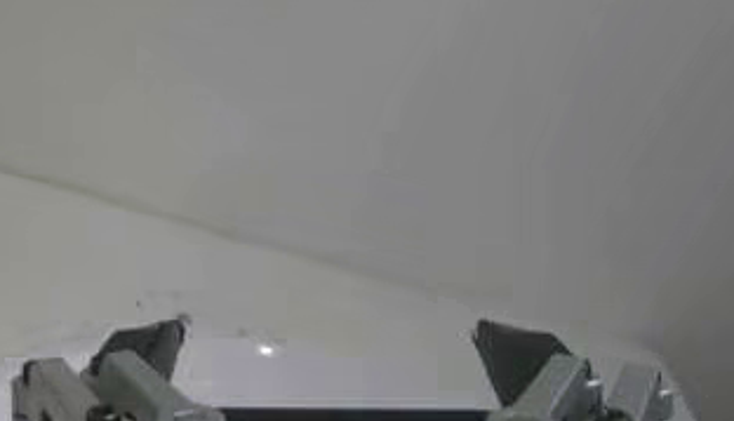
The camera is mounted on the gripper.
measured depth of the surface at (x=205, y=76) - 58.3 centimetres
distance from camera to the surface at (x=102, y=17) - 57.8 centimetres
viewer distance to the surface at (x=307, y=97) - 58.1 centimetres
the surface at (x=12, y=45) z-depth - 59.1 centimetres
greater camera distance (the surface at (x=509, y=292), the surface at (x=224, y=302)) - the surface at (x=509, y=292)
